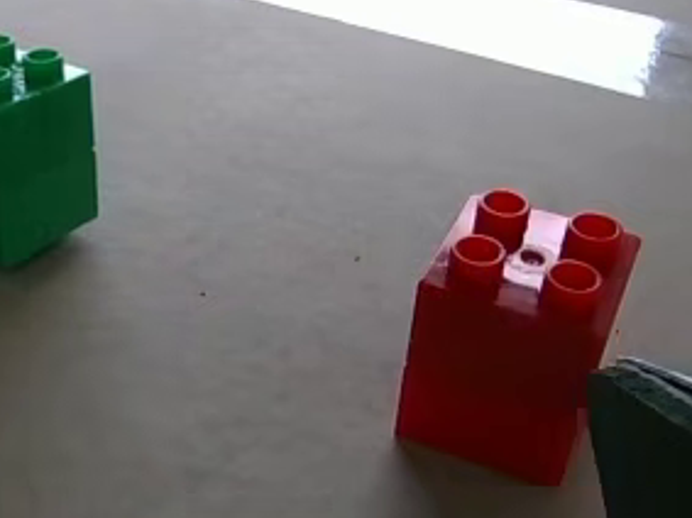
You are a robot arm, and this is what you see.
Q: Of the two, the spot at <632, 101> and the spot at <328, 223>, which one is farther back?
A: the spot at <632, 101>
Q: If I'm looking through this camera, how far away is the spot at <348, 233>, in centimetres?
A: 24.2 cm
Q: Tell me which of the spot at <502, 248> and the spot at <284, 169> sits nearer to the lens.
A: the spot at <502, 248>
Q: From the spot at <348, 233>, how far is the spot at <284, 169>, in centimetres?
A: 3.3 cm
